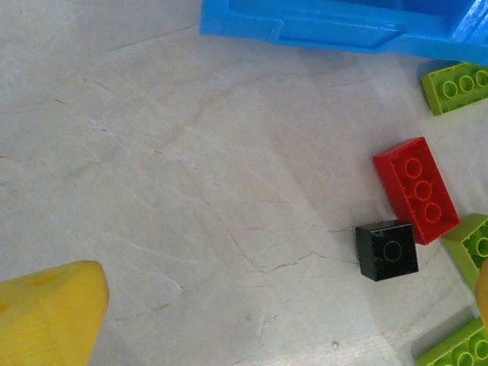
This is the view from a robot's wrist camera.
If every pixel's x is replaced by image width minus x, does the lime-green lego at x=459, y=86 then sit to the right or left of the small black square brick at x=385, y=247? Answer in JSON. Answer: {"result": "left"}
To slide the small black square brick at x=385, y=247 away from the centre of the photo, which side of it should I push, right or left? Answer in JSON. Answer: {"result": "left"}
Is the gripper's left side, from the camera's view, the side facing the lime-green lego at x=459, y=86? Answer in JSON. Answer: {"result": "no"}
